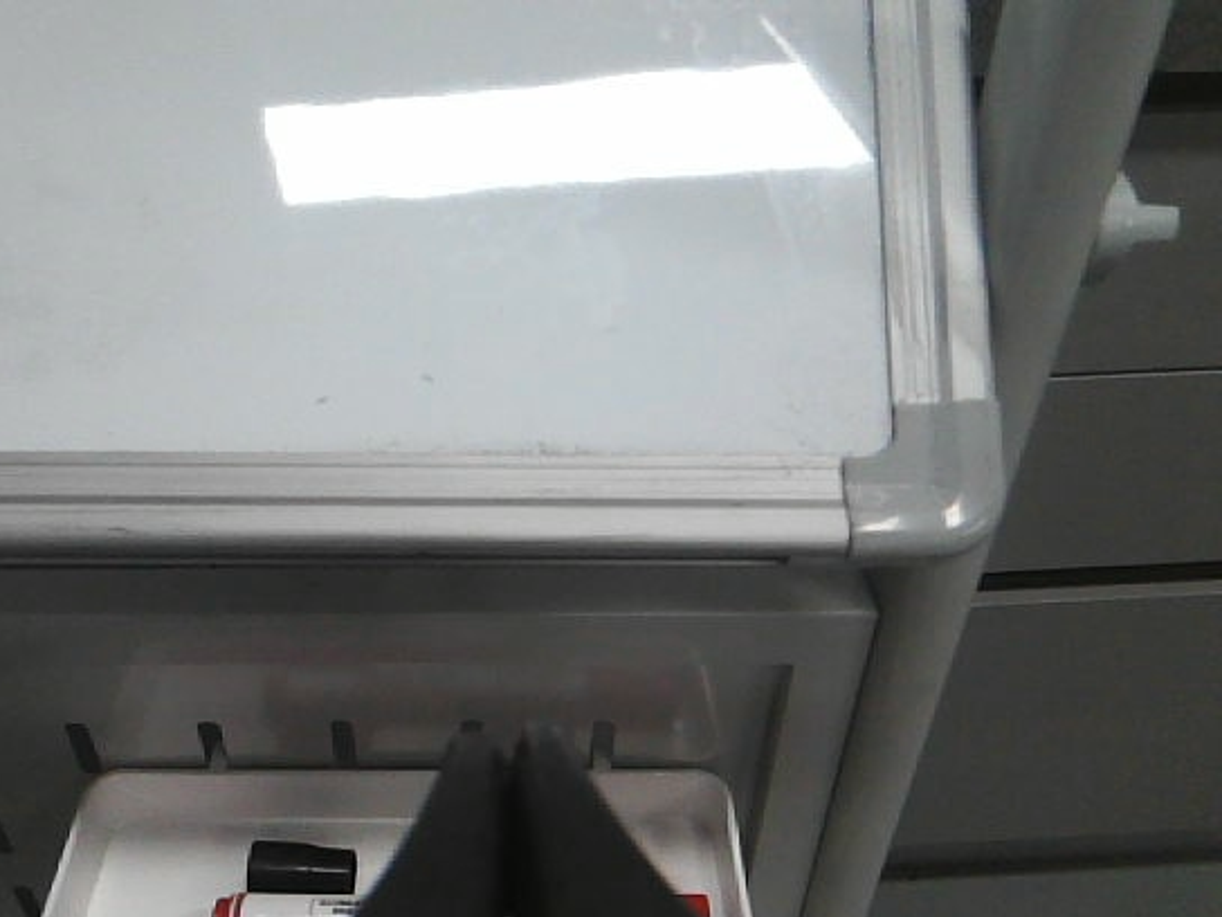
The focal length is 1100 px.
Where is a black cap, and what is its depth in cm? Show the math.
Pixel: (281, 866)
Opposite edges: (248, 867), (356, 867)
Size in the image = 356 - 248 = 108 px
Real size ≈ 3.2 cm
Distance = focal length · real size / size in the image = 1100 · 3.2 / 108 = 32.6 cm
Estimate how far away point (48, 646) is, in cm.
29.5
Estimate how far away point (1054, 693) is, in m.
0.94
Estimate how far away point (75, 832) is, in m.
0.33
